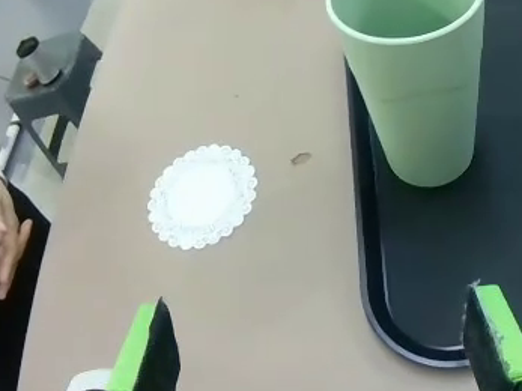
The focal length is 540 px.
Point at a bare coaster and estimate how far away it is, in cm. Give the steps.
Location: (202, 197)
Edges: (159, 239), (243, 155)
Span in pixels = √((243 - 159)² + (239 - 155)²) = 119 px
Actual span ≈ 9.8 cm
Distance from the camera = focal length × actual span / span in pixels = 540 × 9.8 / 119 = 44.5 cm
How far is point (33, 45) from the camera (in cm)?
136.0
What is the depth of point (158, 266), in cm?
40.8
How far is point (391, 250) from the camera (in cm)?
36.4
